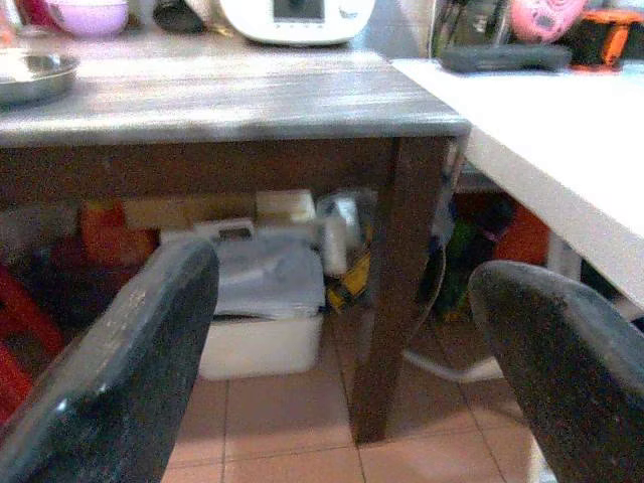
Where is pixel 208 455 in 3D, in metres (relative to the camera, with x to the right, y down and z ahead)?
(-0.239, 0.434, 0.824)

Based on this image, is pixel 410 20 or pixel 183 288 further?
pixel 410 20

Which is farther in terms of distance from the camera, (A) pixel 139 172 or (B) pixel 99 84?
(B) pixel 99 84

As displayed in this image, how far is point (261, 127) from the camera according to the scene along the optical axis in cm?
39.5

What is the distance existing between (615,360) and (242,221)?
89.4 cm

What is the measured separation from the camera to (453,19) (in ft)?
2.774

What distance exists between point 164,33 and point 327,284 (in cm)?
66.3

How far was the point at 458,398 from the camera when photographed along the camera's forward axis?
0.942 meters

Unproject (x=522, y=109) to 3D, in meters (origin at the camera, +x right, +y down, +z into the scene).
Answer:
(0.222, -0.149, 0.461)

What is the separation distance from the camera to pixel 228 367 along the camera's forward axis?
93.5cm

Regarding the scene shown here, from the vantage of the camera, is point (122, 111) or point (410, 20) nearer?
point (122, 111)

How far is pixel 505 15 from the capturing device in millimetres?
690

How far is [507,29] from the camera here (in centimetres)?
69.7

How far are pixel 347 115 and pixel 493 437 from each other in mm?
789

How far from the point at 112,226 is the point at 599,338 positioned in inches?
41.59

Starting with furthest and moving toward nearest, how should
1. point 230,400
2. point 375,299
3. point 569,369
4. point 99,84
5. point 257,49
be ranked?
point 230,400, point 257,49, point 375,299, point 99,84, point 569,369

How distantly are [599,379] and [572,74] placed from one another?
2.375 ft

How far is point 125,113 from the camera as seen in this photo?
1.303ft

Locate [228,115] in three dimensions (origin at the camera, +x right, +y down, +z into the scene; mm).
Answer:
(-96, -123, 399)

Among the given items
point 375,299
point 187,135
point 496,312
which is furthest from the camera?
point 375,299

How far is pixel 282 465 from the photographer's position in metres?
0.813

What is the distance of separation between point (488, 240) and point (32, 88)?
0.858m

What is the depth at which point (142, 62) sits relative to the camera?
594 mm
